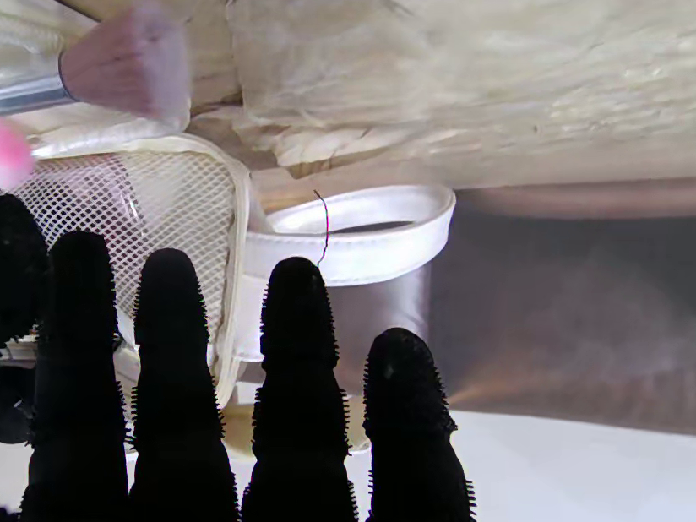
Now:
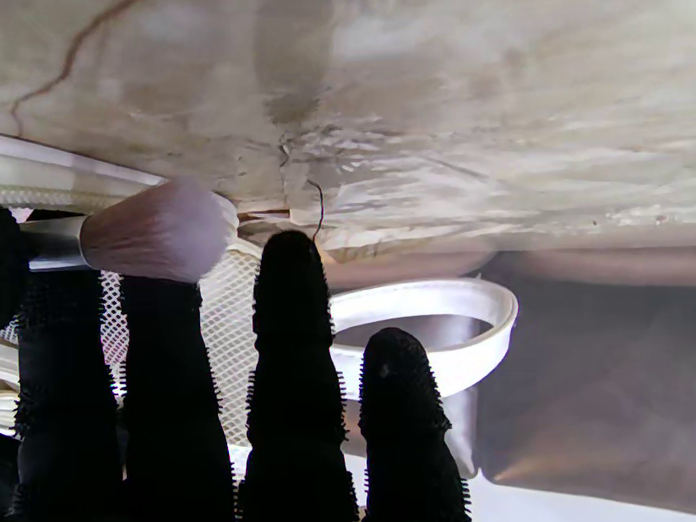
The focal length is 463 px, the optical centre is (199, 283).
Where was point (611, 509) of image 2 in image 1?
[547, 426]
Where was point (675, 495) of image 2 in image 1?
[603, 410]
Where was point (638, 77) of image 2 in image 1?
out of view
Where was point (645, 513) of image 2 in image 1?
[577, 428]
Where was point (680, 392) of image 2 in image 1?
[611, 317]
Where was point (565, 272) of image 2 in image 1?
[512, 209]
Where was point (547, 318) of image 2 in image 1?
[495, 253]
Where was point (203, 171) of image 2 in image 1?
[155, 12]
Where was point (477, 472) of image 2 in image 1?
hidden
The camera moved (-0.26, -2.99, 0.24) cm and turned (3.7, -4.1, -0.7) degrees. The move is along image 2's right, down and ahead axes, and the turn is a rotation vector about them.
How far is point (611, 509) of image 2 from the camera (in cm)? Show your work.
Same point in image 1: (547, 426)
Lens distortion: too large to triangulate
Estimated depth ≈ 38.6 cm
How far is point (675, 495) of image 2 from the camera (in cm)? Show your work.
Same point in image 1: (603, 410)
Lens distortion: too large to triangulate
Estimated depth ≈ 36.7 cm
